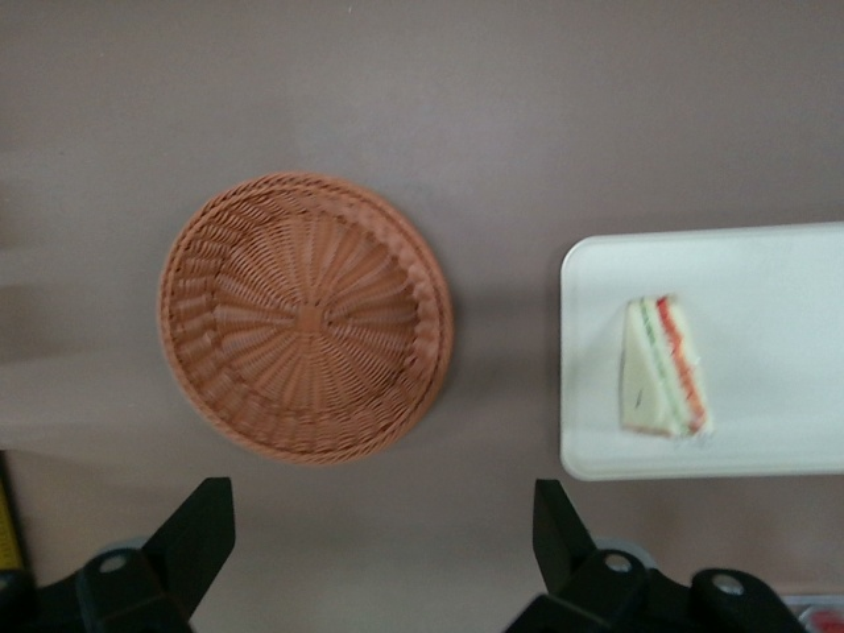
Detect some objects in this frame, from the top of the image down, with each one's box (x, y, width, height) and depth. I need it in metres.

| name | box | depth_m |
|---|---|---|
| brown wicker basket | [160, 173, 294, 291] | 0.534 |
| white rectangular tray | [560, 223, 284, 257] | 0.523 |

